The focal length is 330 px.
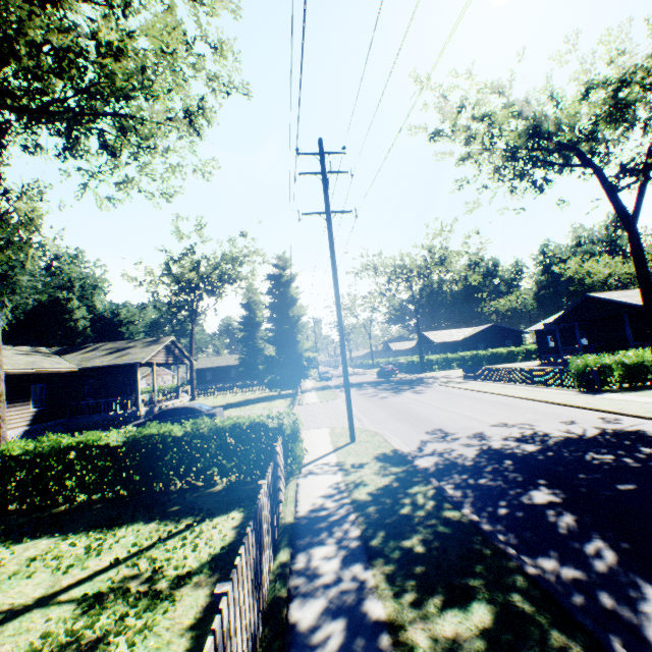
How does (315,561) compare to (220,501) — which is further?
(220,501)

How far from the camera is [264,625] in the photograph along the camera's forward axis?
12.9ft

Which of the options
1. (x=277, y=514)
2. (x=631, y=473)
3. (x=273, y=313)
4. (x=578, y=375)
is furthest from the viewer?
(x=273, y=313)

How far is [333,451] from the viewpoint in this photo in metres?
10.9

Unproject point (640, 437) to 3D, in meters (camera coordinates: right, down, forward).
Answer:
(9.09, 3.23, 9.43)

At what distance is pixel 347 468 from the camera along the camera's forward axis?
9094 millimetres

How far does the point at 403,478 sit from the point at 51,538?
7813 mm

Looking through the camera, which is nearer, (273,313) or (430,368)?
(273,313)

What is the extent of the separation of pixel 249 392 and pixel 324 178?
120 ft

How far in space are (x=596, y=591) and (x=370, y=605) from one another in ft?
9.08

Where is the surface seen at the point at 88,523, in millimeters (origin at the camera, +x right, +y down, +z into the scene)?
(-5458, 4523, 7480)

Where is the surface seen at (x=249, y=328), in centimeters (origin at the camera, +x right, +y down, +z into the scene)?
(-1554, 51, 6588)

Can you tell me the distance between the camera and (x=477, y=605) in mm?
3805

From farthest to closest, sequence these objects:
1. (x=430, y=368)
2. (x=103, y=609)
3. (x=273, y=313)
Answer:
(x=430, y=368), (x=273, y=313), (x=103, y=609)

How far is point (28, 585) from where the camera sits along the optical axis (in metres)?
5.30

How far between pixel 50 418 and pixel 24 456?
55.9ft

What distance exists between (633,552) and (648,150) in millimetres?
20367

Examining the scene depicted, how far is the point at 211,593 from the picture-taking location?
15.3ft

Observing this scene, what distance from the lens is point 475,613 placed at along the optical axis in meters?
3.69

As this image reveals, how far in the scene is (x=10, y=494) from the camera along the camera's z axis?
27.1 feet

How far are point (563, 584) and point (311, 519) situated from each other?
4.01 m

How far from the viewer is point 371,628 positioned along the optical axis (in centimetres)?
365

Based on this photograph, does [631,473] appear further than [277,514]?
Yes
